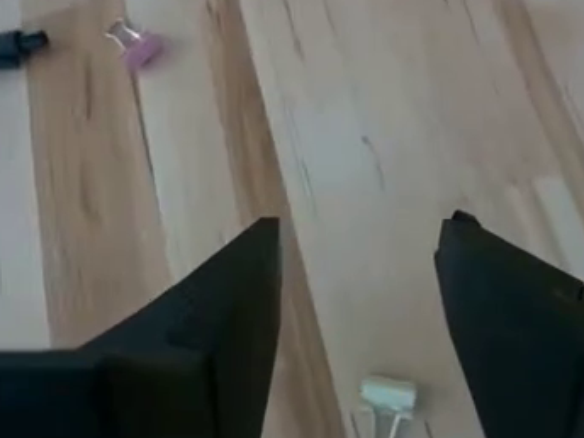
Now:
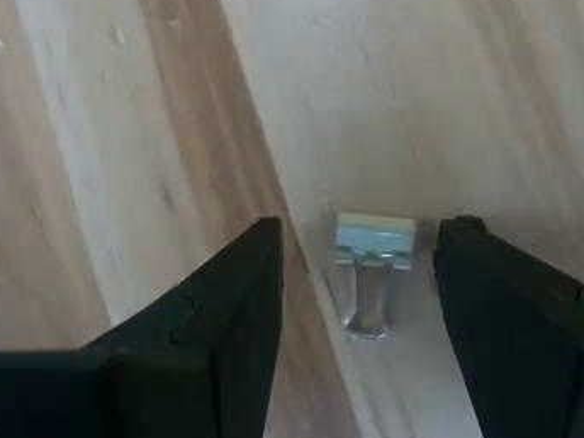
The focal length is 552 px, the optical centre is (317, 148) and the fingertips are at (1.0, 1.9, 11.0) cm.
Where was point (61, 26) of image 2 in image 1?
[187, 228]
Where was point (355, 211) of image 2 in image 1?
[375, 373]
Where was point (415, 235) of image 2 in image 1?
[415, 394]
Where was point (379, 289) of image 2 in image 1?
[390, 432]
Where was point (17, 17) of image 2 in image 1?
[159, 218]
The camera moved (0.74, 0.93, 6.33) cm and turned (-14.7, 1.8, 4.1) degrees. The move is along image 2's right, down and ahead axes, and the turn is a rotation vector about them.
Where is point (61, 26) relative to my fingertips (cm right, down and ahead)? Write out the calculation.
Match in image 1: (187, 228)
Lens distortion: small
Without the rotation = (187, 228) rotated by (14.7, -1.8, -4.1) degrees = (170, 95)
Parallax in x = 170 − 61 = 109 px
Pixels from centre = 170 − 317 = -147 px
Depth = (focal length × move right − pixels from centre × move ahead) / parallax = (552 × 0.74 − (-147) × 6.33) / 109 = (408.48 − (-930.51)) / 109 = 1338.99 / 109 = 12.3 cm
Right of the camera = (x − centre x) × depth / focal length = (61 − 317) × 12.3 / 552 = -5.7 cm
Down from the camera = (y − centre y) × depth / focal length = (26 − 148) × 12.3 / 552 = -2.7 cm
Offset = (right, down, depth) − fingertips = (-5.7, -2.7, 12.3) − (1.0, 1.9, 11.0) = (-6.7, -4.6, 1.3) cm
Is that point where the fingertips would close? no
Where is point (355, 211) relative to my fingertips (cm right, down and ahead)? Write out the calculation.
Match in image 1: (375, 373)
Lens distortion: small
Without the rotation = (375, 373) rotated by (14.7, -1.8, -4.1) degrees = (364, 216)
Parallax in x = 364 − 355 = 9 px, too small to triangulate
Depth by eye ≈ 11.1 cm
Right of the camera = (x − centre x) × depth / focal length = (355 − 317) × 11.1 / 552 = 0.8 cm
Down from the camera = (y − centre y) × depth / focal length = (211 − 148) × 11.1 / 552 = 1.3 cm
Offset = (right, down, depth) − fingertips = (0.8, 1.3, 11.1) − (1.0, 1.9, 11.0) = (-0.2, -0.6, 0.1) cm
Is that point where the fingertips would close? yes
